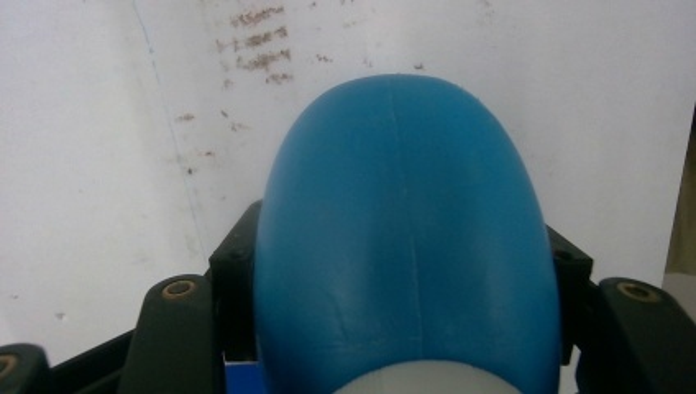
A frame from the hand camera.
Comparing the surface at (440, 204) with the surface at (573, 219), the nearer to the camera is the surface at (440, 204).
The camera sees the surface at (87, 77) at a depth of 19.9 cm.
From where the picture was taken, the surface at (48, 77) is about 19.9 cm away.
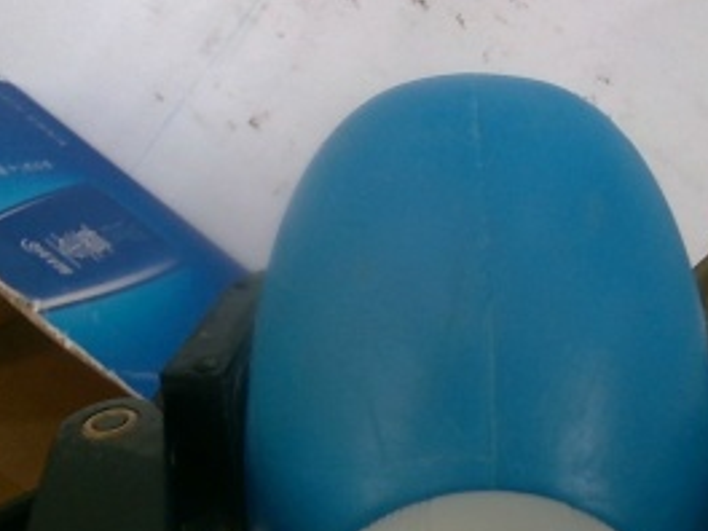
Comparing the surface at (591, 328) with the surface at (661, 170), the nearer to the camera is the surface at (591, 328).
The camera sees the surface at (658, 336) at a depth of 7.2 cm.
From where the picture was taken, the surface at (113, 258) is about 28.0 cm away.
